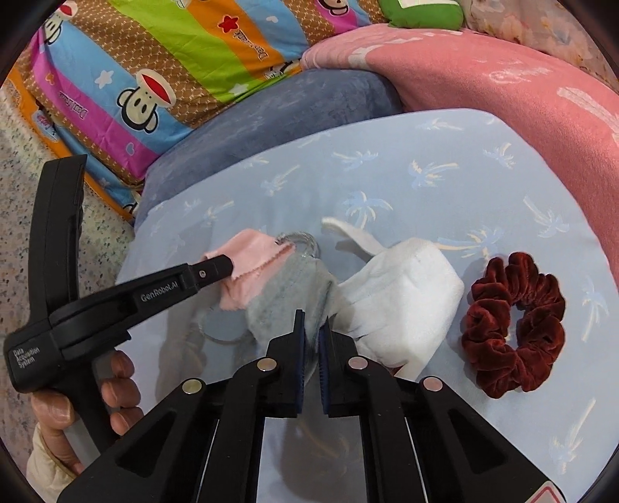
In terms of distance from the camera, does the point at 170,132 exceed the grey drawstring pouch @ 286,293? yes
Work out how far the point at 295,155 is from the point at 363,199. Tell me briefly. The straight-line distance between the point at 295,155 and the point at 363,199 is 13 centimetres.
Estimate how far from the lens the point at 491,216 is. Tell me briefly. The point at 491,216 lies at roughly 15 centimetres from the camera.
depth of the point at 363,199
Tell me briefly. The camera sees the point at 363,199 at a depth of 20 centimetres.
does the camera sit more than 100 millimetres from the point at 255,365 no
